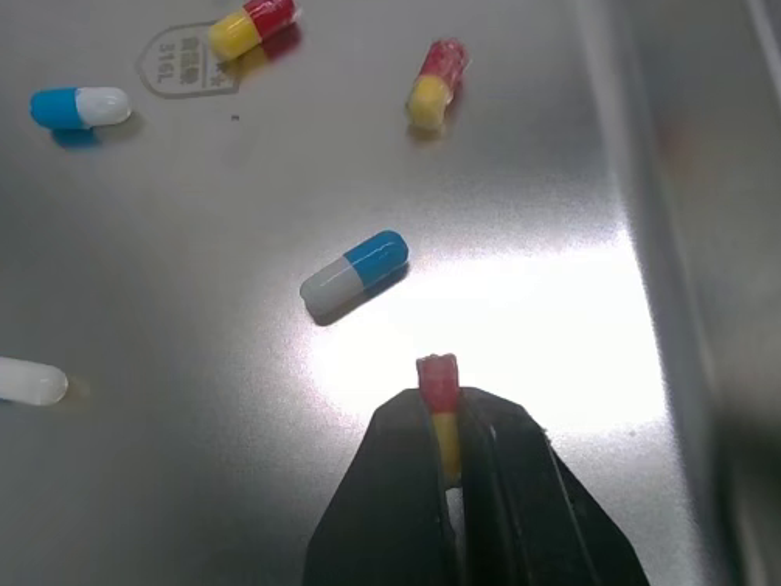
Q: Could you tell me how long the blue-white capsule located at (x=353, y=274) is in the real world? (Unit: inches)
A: Around 0.8 inches.
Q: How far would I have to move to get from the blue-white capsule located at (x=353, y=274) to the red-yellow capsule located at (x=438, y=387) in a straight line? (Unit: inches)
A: Around 1.0 inches.
